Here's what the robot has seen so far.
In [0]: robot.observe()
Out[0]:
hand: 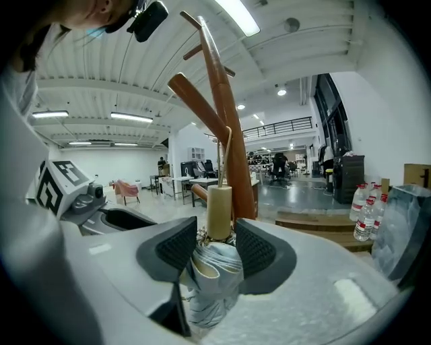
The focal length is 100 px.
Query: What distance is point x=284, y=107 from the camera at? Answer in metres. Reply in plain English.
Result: I'd say 4.90 metres.
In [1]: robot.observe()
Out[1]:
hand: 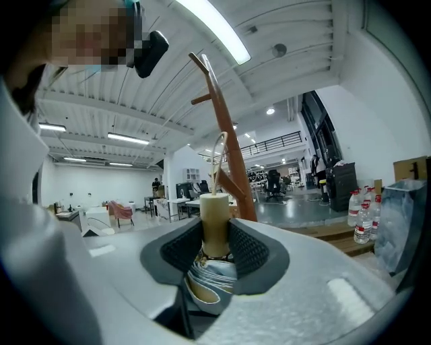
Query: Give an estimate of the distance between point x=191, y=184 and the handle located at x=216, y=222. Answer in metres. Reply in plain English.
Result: Just about 3.63 metres.
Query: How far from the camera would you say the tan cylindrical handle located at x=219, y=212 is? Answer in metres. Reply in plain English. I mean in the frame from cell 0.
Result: The camera is 0.11 metres from the tan cylindrical handle located at x=219, y=212.
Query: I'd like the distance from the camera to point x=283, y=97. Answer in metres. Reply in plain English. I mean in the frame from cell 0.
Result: 4.49 metres from the camera.
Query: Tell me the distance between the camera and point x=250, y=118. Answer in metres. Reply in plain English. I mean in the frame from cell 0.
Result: Its depth is about 6.09 metres.
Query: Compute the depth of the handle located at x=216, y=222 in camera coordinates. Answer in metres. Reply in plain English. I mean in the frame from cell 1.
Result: Somewhere near 0.09 metres.
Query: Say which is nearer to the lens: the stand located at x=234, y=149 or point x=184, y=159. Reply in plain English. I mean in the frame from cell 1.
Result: The stand located at x=234, y=149 is closest.
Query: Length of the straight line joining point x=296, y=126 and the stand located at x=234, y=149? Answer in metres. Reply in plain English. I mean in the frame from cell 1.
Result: The distance is about 7.31 metres.
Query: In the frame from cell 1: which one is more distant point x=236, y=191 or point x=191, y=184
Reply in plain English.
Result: point x=191, y=184
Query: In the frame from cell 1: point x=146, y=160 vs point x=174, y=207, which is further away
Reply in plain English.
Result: Point x=146, y=160, by depth.
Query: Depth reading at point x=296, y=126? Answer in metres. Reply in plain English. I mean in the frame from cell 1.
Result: Somewhere near 4.95 metres.
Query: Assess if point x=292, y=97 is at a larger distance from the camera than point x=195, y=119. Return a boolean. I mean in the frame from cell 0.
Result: True
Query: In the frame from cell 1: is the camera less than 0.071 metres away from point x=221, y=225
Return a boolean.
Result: False
